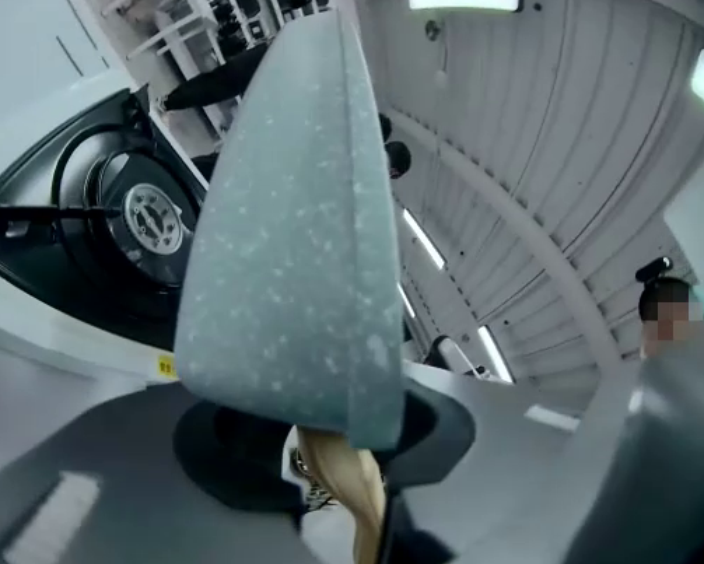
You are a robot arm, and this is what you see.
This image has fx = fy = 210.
Prompt: Depth comparison between point 518,238 and point 406,119: which is farther?
Response: point 406,119

Prompt: Depth comparison between point 470,298 and point 503,178: which is farther?
Response: point 470,298

Prompt: Depth comparison between point 420,83 and point 400,102: which is farther?
Response: point 400,102

Prompt: What's the range from the camera to point 449,150?
Response: ~2.31 m

Prompt: How far apart are point 420,83 and point 518,238 in real space, point to point?
Response: ~2.37 m

